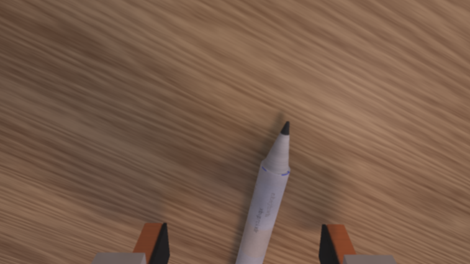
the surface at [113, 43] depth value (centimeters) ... 14
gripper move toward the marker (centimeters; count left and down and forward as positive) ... (-1, -2, +0)
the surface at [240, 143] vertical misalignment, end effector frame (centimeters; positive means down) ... -5
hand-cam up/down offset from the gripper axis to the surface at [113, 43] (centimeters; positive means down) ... -9
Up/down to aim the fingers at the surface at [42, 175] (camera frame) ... up
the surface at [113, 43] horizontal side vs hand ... left
